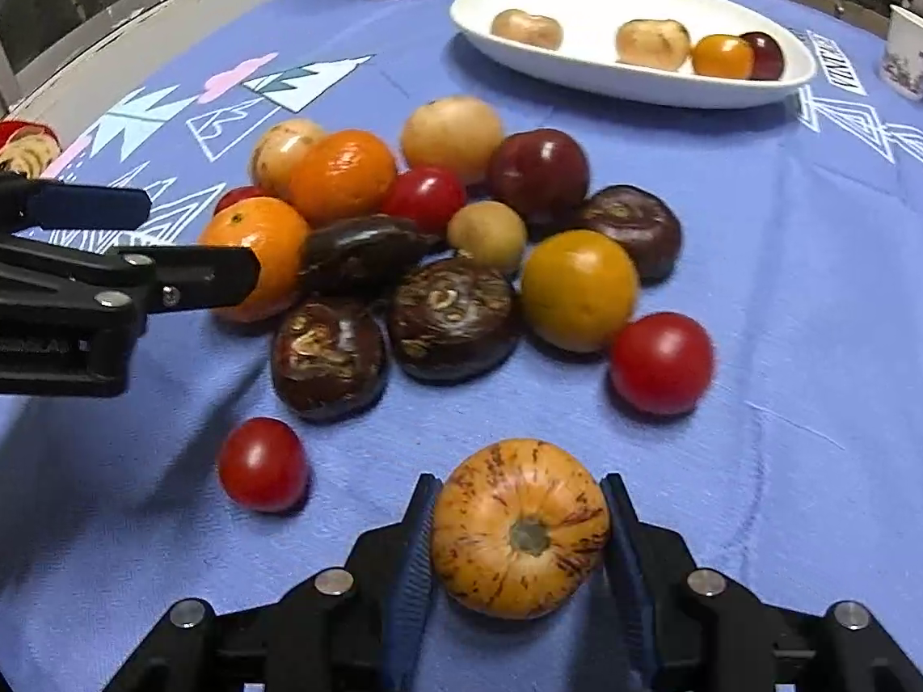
If the robot picked up the red tomato at (662,356) and carried it over to the orange fruit at (267,225), would it move up or down in the image? Up.
Is the red tomato at (662,356) narrow enough to be grasped by fingers that can open only to 0.056 metres? True or false? True.
To get the red tomato at (662,356) to the horizontal middle of the wrist-camera image, which way does it need to be moved sideways? Left.
Which way must the orange fruit at (267,225) move to reach the red tomato at (662,356), left or right? Right.
